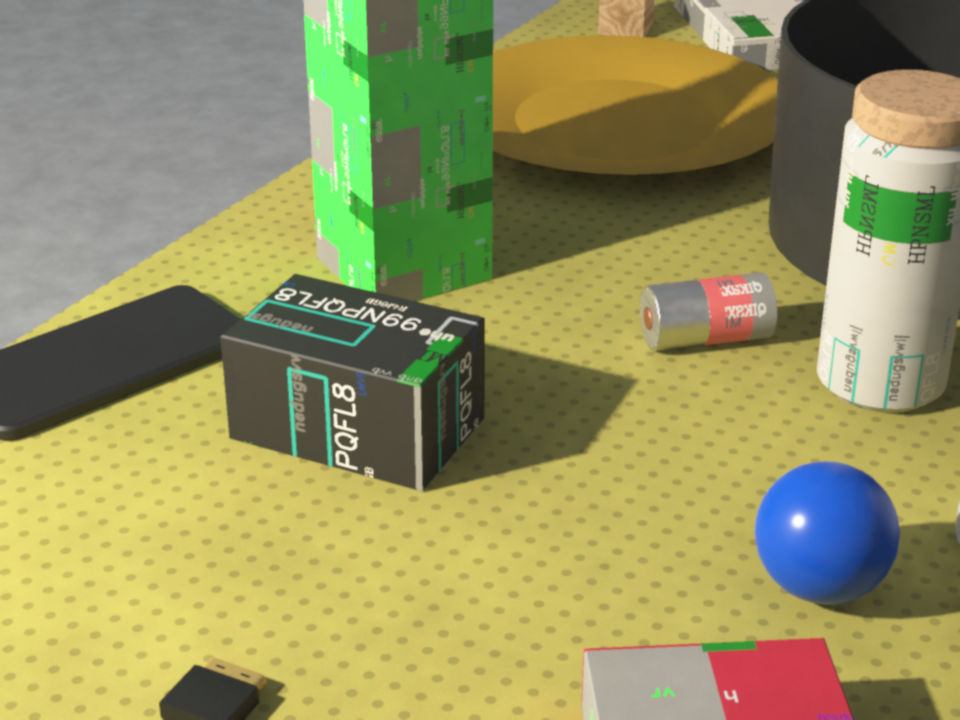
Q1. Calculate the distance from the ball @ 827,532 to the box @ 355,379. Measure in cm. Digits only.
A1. 21.3

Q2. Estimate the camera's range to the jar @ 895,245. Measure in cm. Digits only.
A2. 77.6

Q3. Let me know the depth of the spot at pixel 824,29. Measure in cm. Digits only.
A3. 99.7

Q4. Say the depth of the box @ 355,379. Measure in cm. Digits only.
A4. 75.6

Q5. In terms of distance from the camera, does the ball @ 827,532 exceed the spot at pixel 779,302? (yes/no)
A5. no

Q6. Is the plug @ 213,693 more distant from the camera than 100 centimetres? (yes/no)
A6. no

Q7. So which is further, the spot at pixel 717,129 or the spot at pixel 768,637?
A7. spot at pixel 717,129

